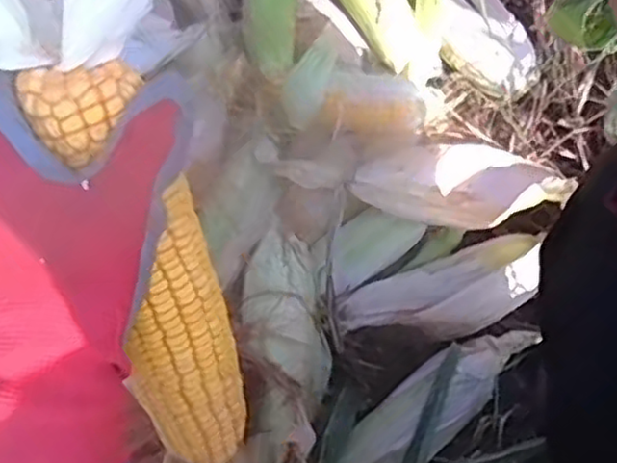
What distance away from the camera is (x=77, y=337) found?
9.35 inches

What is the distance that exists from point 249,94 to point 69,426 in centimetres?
53.1

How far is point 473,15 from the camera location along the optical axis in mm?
772

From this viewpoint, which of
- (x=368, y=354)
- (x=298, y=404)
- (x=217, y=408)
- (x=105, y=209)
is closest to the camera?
(x=105, y=209)

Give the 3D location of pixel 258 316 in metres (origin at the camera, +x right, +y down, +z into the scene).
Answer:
(-0.046, 0.078, 0.650)

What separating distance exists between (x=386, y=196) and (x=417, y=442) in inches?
9.29

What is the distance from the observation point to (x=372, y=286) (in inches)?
28.27

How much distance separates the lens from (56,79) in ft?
0.849

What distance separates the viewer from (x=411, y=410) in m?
0.673

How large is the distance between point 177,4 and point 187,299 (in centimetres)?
54.4

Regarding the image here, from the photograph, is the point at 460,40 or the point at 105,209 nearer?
the point at 105,209

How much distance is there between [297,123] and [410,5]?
192mm

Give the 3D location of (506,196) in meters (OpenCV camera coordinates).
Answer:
(0.207, -0.036, 0.739)

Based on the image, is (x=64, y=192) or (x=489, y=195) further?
(x=489, y=195)

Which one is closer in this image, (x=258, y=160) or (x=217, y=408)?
(x=217, y=408)

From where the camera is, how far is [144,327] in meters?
0.299

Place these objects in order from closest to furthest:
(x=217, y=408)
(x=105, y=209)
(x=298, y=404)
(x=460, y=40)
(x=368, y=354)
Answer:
1. (x=105, y=209)
2. (x=217, y=408)
3. (x=298, y=404)
4. (x=368, y=354)
5. (x=460, y=40)

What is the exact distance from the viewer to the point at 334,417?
0.690m

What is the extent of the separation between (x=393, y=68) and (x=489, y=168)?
15.2cm

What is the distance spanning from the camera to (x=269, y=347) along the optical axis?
0.632m

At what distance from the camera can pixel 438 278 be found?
721mm

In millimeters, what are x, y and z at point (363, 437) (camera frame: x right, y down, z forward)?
(52, 196, 675)

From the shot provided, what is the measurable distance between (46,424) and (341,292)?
1.596ft
